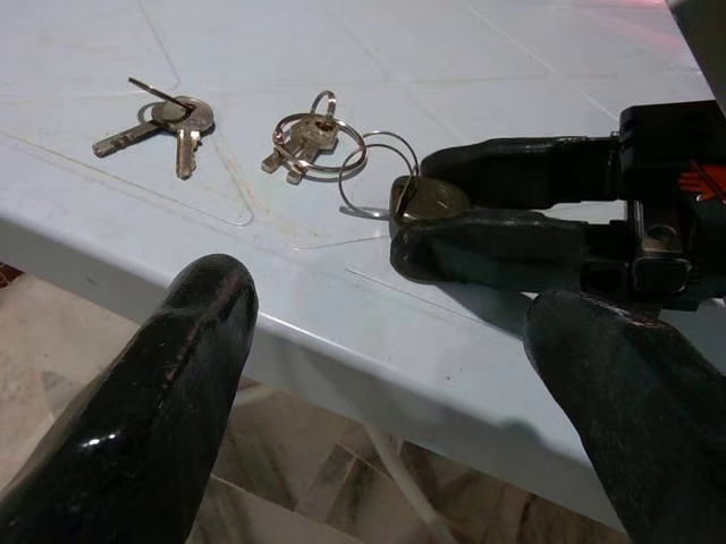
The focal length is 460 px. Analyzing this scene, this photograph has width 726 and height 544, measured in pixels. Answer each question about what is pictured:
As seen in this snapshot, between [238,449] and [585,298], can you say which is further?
[238,449]

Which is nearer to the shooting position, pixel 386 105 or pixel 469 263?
pixel 469 263

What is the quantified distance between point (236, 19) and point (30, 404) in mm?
827

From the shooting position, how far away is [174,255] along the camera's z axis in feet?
0.519

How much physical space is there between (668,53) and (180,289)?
0.425 metres

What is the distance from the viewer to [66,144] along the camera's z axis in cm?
18.4

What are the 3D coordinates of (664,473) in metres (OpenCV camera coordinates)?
(0.042, 0.028, 0.063)

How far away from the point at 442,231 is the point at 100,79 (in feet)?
0.589

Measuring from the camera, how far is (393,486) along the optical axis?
2.663ft

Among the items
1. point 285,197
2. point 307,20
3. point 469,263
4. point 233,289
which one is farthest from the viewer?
point 307,20

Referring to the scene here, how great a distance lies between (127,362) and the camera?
63 mm

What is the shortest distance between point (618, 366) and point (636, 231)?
0.257ft

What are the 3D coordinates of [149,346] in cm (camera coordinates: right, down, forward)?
(-3.1, 1.0, 6.6)

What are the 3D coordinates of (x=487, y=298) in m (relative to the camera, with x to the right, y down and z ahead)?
(0.045, 0.009, 0.166)

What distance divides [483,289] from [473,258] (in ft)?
0.073

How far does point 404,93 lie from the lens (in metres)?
0.248

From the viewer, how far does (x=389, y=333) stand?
15.1 cm

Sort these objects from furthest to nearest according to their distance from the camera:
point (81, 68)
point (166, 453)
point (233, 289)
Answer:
point (81, 68) > point (233, 289) > point (166, 453)

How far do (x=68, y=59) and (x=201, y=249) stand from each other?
0.141 metres

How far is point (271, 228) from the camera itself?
0.173 meters

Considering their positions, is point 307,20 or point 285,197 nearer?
point 285,197

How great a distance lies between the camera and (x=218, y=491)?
2.536 ft

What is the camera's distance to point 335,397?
0.161m
